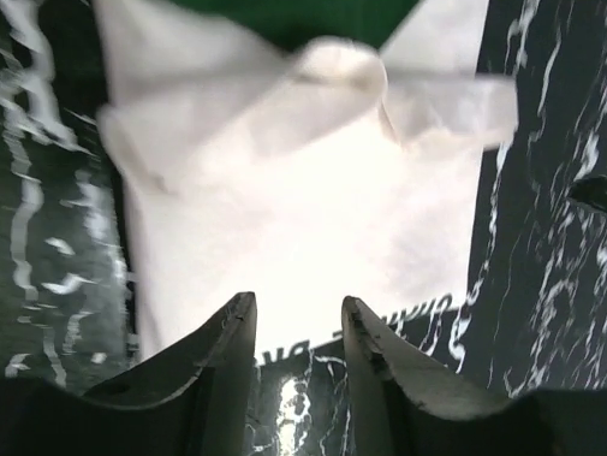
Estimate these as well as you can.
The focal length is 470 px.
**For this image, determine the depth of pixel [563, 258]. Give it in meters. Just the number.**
0.468

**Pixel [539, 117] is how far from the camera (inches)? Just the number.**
15.0

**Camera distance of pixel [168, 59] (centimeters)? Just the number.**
21.3

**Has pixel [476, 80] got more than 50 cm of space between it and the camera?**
No

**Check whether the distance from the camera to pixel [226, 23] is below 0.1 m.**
No

